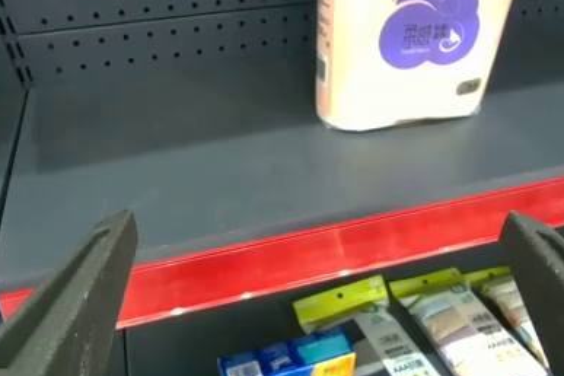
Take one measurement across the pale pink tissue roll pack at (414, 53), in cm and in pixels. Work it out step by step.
True size ~ 15.5 cm
Edges: (318, 53), (496, 53)
Apparent size = 496 - 318 = 178 px
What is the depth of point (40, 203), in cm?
36.4
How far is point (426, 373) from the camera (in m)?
0.682
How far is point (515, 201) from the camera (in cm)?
36.7
